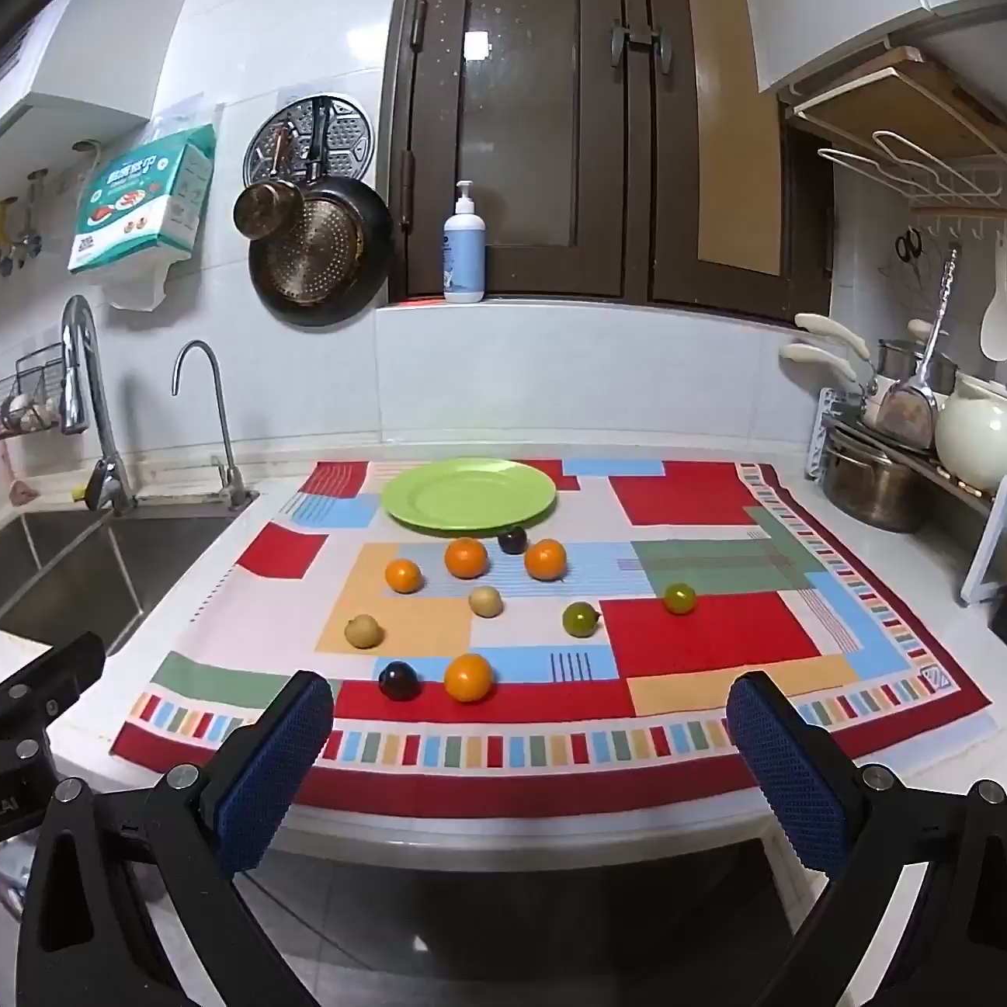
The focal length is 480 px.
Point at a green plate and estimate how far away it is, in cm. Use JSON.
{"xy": [469, 493], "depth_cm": 61.7}
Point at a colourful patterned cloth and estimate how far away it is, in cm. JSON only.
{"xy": [611, 721], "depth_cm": 30.1}
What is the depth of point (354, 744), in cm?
27.3
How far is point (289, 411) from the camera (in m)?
0.663
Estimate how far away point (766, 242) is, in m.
0.633
